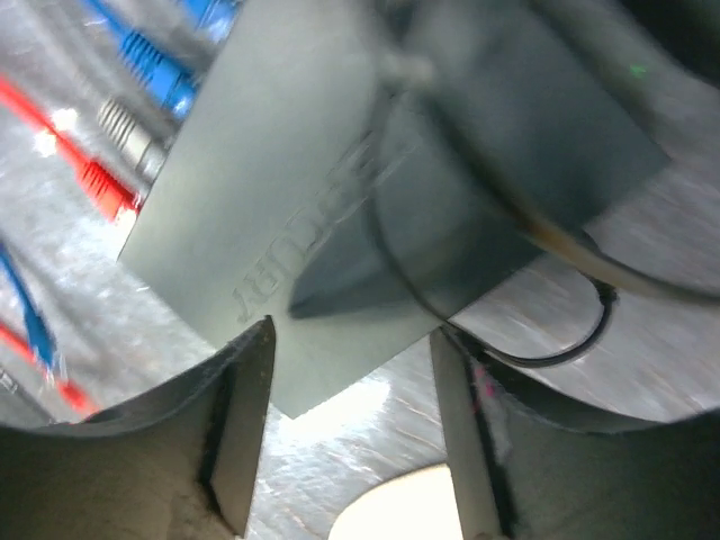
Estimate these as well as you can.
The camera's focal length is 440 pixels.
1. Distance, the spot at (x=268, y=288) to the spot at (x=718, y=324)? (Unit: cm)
approx. 14.0 centimeters
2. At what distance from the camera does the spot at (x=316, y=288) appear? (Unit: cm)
approx. 14.5 centimeters
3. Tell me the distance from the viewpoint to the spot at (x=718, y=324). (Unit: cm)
approx. 12.9 centimeters
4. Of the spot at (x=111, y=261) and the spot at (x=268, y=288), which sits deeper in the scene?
the spot at (x=111, y=261)
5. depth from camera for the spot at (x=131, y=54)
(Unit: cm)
approx. 15.2 centimeters
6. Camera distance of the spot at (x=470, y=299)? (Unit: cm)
approx. 12.6 centimeters
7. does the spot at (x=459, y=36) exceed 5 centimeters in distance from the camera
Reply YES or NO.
YES
